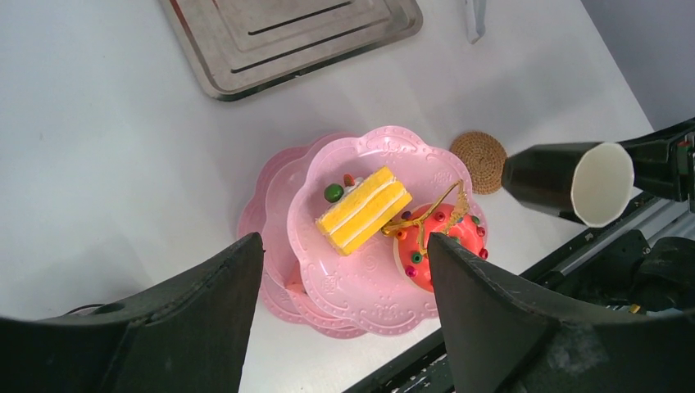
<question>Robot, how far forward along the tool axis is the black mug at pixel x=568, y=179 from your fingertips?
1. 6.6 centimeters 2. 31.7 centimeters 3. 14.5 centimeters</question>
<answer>3</answer>
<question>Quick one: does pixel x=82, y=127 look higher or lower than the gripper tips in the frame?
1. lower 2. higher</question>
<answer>2</answer>
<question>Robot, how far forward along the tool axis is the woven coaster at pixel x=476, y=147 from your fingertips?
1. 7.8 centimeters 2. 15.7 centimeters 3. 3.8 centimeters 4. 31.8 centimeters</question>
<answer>4</answer>
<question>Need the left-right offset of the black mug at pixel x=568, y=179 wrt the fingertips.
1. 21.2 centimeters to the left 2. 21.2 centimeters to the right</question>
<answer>2</answer>
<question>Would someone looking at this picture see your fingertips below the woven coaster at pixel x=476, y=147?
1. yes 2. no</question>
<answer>1</answer>
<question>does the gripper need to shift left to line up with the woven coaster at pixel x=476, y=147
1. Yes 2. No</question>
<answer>2</answer>
